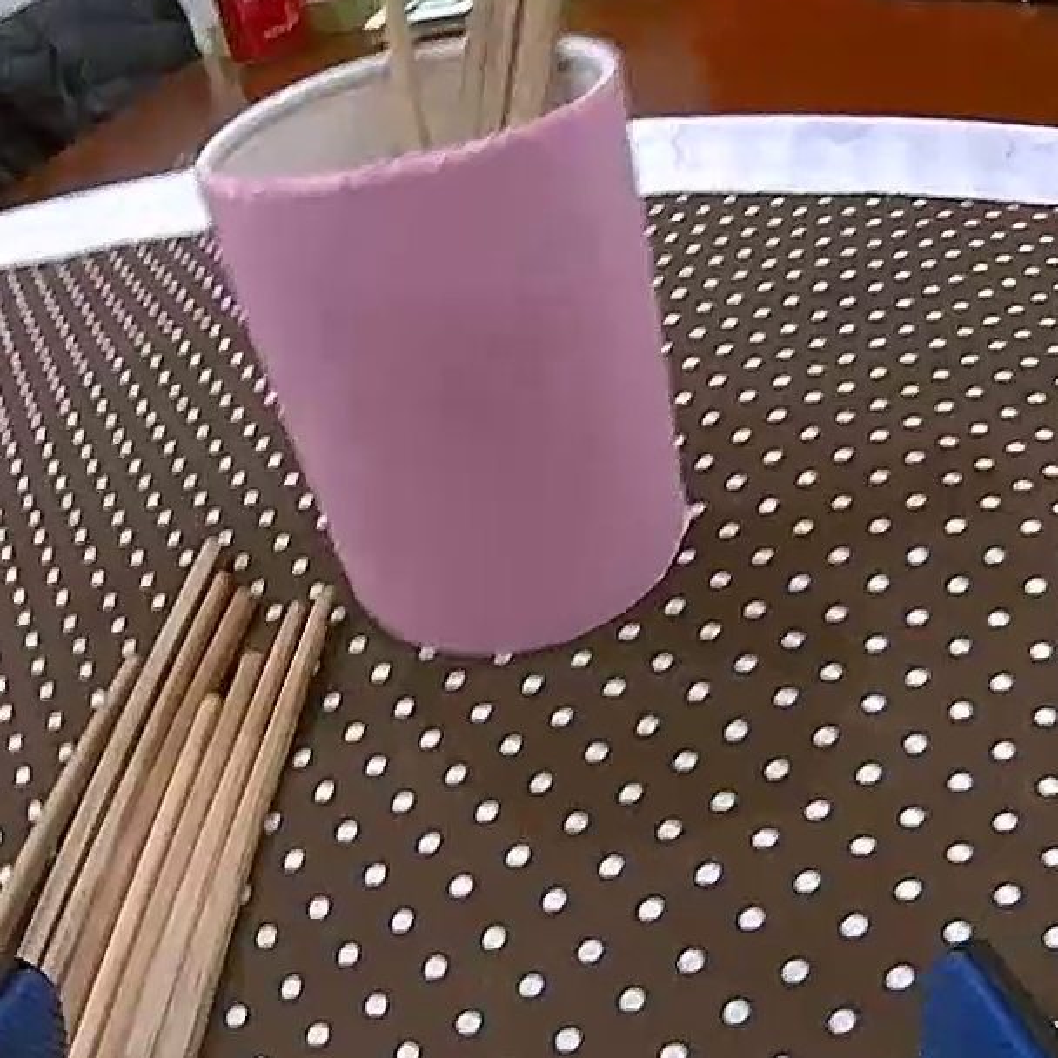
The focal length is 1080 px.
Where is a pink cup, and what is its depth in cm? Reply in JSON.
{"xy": [453, 317], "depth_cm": 17.3}
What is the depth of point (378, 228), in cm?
15.9
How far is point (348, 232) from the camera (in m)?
0.160
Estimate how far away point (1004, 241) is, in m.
0.307
